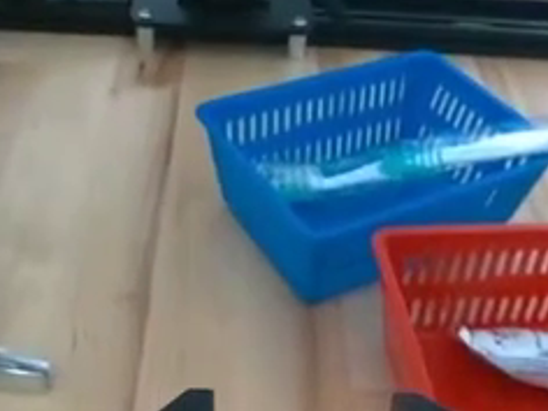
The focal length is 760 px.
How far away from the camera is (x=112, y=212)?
0.407 metres

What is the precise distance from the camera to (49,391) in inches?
12.35

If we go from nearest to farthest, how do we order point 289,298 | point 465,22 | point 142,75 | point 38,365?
point 38,365
point 289,298
point 142,75
point 465,22

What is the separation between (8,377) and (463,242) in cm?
20.3

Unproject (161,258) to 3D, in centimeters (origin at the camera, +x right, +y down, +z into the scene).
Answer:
(-5.7, 2.8, 38.2)

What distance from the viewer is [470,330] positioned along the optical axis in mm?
333

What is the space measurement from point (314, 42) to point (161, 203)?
0.204 metres

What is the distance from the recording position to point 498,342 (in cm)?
32.6

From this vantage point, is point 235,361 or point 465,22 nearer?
point 235,361

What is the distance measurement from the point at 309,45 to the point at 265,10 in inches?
1.58

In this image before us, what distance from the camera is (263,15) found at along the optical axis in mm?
543

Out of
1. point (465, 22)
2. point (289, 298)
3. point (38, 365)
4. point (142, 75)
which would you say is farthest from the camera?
point (465, 22)

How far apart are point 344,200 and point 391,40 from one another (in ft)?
0.631

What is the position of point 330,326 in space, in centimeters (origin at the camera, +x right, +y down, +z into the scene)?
(2.6, 5.7, 35.5)

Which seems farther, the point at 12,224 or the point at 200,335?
the point at 12,224

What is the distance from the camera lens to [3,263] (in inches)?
14.58

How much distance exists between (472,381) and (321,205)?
12.7cm

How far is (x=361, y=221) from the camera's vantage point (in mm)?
328

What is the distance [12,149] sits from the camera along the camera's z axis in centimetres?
44.3

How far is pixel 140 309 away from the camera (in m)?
0.354

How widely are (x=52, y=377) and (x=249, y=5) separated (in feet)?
1.060

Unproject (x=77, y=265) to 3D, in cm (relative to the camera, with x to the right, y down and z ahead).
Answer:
(-9.8, 3.0, 37.3)

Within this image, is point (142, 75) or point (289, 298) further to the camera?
point (142, 75)
